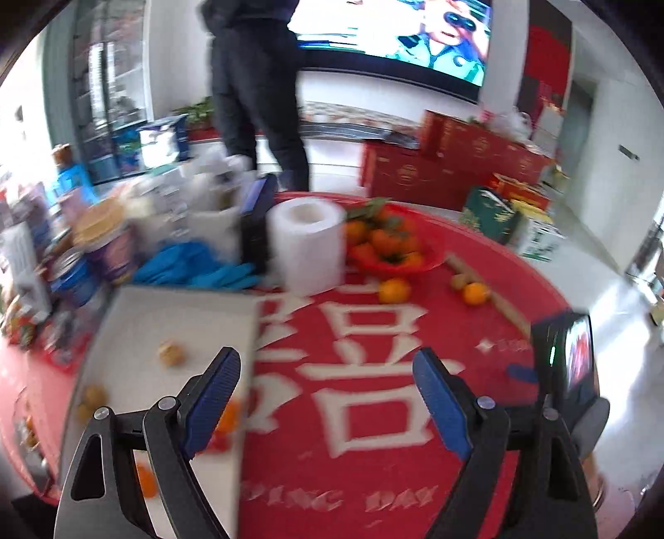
Operator: Distance of the surface at (365, 408) from the lens, in centimeters? Leave out the unit.
Robot: 22.7
Operator: The surface at (473, 186) is it farther from camera than the surface at (240, 248)? Yes or no?
Robot: yes
Operator: Is the surface at (373, 173) at a shallower depth than the surface at (511, 254)? Yes or no?
Robot: no
Operator: Report the depth value at the surface at (326, 75). Give it in centimeters. Leave out the unit.
Robot: 130.9
Operator: What's the length of the vector from the surface at (365, 408) to the surface at (240, 248), in centimeters? Leave out the unit.
Robot: 23.4
Operator: What distance separates the surface at (394, 195) from the camera, in centimeters? Leave out the unit.
Robot: 138.7
